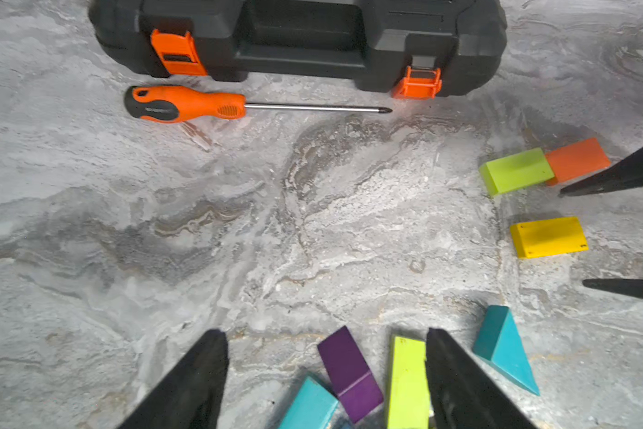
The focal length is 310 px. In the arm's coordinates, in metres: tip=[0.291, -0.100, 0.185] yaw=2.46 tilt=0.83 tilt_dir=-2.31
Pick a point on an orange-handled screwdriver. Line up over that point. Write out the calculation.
Orange-handled screwdriver: at (187, 105)
Where the gripper would land: (315, 316)
Offset right in the image ≈ -0.122 m
Offset up in the image ≈ 0.174 m
Image right, in the arm's axes = (cos(yaw), sin(yaw)) = (cos(2.46), sin(2.46)) = (-0.777, 0.630)
Image up, in the arm's axes = (-sin(yaw), cos(yaw)) = (-0.630, -0.777)
Move = offset right × image right + offset up × image up = -0.122 × (-0.777, 0.630) + 0.174 × (-0.630, -0.777) = (-0.015, -0.212) m
Target = tip + move = (0.291, -0.100) + (-0.015, -0.212) = (0.276, -0.312) m
Distance to move = √((-0.015)² + (-0.212)²) = 0.213 m
Already lined up (within 0.02 m)? 0.213 ≥ 0.02, so no
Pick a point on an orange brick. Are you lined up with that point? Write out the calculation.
Orange brick: at (576, 159)
Where the gripper would land: (315, 316)
Offset right in the image ≈ 0.254 m
Offset up in the image ≈ 0.129 m
Image right, in the arm's axes = (cos(yaw), sin(yaw)) = (cos(2.46), sin(2.46)) = (-0.777, 0.630)
Image up, in the arm's axes = (-sin(yaw), cos(yaw)) = (-0.630, -0.777)
Move = offset right × image right + offset up × image up = 0.254 × (-0.777, 0.630) + 0.129 × (-0.630, -0.777) = (-0.279, 0.060) m
Target = tip + move = (0.291, -0.100) + (-0.279, 0.060) = (0.012, -0.040) m
Distance to move = √((-0.279)² + 0.060²) = 0.285 m
Lined up (within 0.02 m)? 0.285 ≥ 0.02, so no
